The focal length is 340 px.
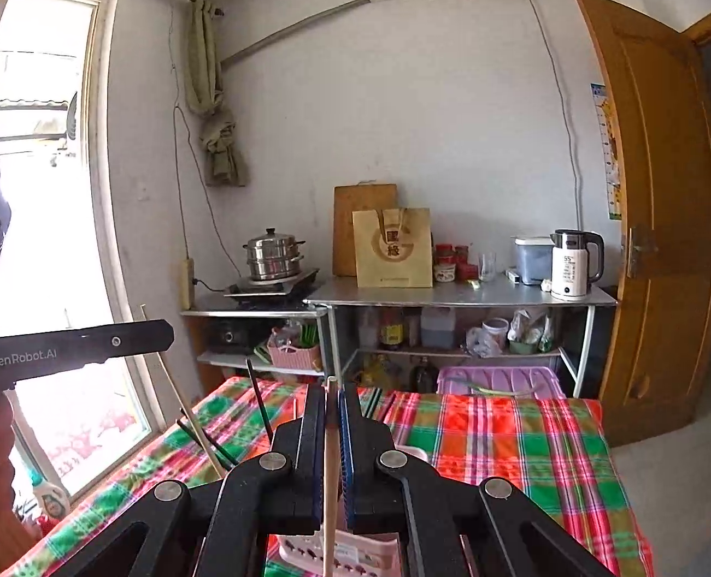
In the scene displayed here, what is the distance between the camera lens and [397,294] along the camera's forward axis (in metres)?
1.28

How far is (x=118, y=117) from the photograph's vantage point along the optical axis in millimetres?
1025

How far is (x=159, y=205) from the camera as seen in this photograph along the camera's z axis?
1290 millimetres

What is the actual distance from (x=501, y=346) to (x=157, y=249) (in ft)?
5.25

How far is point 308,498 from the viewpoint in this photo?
6.7cm

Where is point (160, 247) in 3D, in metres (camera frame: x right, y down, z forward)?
(-0.860, -0.198, 1.314)

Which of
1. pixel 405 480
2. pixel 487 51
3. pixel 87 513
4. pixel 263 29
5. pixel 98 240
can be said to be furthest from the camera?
pixel 263 29

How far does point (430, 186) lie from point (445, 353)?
0.77 meters

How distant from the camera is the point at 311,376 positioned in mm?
1460

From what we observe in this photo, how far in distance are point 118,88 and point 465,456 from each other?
1712 millimetres

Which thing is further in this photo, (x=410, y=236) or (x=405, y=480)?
(x=410, y=236)

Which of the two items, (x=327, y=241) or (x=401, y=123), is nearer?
(x=401, y=123)

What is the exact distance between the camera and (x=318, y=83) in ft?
4.90

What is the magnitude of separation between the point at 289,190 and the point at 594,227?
1.55m

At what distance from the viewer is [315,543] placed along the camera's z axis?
0.25 meters

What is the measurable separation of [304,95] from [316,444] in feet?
5.91

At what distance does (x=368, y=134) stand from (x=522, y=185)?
76.5 cm

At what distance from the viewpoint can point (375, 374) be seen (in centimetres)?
158.9

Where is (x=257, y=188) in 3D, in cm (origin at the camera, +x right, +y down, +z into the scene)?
(-51.9, -55.0, 171.1)

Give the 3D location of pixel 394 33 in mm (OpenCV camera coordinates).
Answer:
(225, -1287, 1328)

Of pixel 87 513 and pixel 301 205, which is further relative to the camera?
pixel 301 205

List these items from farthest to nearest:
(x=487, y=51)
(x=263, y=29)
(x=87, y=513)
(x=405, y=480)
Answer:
1. (x=263, y=29)
2. (x=487, y=51)
3. (x=87, y=513)
4. (x=405, y=480)

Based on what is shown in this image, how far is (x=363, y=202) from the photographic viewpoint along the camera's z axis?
5.123 feet
